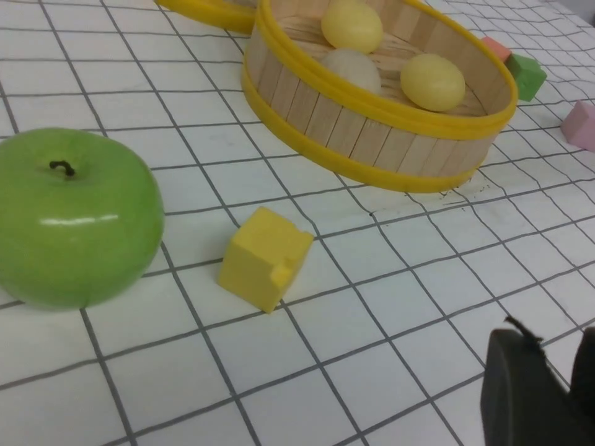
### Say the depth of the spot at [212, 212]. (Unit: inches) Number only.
13.5

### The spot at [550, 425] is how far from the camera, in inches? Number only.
3.2

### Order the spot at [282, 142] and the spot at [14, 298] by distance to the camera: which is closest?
spot at [14, 298]

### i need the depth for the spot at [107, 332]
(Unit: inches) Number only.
10.5

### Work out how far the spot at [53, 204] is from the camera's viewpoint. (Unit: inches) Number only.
8.9

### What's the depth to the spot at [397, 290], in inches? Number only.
13.5

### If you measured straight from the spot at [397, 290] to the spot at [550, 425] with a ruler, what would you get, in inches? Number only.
10.4

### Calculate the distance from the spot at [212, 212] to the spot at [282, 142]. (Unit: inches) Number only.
4.0

